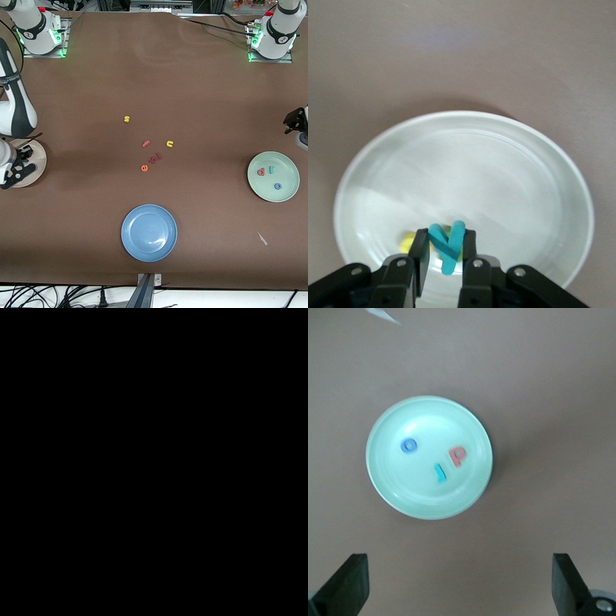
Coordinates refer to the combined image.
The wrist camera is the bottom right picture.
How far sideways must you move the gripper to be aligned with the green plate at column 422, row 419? 8.4 centimetres left
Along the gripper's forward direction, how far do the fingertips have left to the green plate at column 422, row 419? 34.3 centimetres
